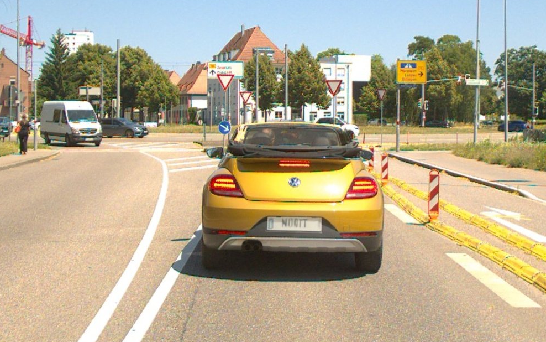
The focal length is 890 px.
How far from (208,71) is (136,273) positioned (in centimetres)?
3592

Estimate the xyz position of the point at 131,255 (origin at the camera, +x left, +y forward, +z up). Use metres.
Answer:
(1.58, 10.09, -0.89)

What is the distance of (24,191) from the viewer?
1950 cm

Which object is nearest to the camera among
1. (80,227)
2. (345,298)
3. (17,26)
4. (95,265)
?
(345,298)

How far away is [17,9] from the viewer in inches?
2055

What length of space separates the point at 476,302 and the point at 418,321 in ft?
3.28

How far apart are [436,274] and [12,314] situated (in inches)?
160

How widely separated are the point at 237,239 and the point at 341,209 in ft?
3.17

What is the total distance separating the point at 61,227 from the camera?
1288 centimetres

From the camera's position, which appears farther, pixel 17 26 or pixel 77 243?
pixel 17 26

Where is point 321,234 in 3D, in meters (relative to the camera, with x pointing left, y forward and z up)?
(-0.45, 8.27, -0.56)

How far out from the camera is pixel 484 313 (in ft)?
23.4

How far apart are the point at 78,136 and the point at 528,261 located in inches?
1792

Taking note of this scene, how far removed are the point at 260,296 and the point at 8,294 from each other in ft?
7.40

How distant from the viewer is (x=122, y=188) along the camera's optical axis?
778 inches

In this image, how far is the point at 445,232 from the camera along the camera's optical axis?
12.0 m

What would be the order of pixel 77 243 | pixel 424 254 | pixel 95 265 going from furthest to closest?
pixel 77 243 > pixel 424 254 > pixel 95 265

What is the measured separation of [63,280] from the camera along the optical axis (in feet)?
28.3

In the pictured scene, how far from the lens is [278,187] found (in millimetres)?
8121

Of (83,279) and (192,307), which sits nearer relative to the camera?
(192,307)

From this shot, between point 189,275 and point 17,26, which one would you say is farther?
point 17,26

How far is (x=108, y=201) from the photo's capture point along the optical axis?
1669 centimetres

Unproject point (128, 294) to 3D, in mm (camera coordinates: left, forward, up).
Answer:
(1261, 7919, -1026)
